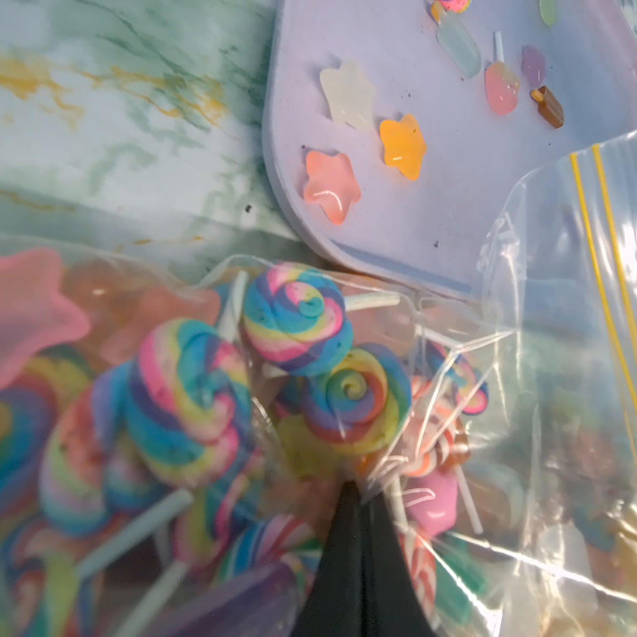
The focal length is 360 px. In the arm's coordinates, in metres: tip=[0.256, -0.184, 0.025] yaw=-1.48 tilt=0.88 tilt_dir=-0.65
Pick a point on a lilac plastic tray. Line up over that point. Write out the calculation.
Lilac plastic tray: pixel (413, 231)
Where the gripper would land: (324, 486)
Error right in the image ~ 0.038 m
Error up in the image ~ 0.081 m
Image right, in the arm's axes = (cos(yaw), sin(yaw)) = (cos(-1.48), sin(-1.48)) = (0.091, -0.996)
Image up, in the arm's axes = (-sin(yaw), cos(yaw)) = (0.996, 0.091)
Move = error right * image right + error up * image up = 0.038 * (0.091, -0.996) + 0.081 * (0.996, 0.091) = (0.084, -0.030) m
New position = tip + move = (0.256, -0.184) + (0.084, -0.030) = (0.340, -0.214) m
Distance to move = sqrt(0.084**2 + (-0.030)**2) = 0.089 m
Lined up before moving (within 0.02 m)? 0.089 >= 0.02, so no
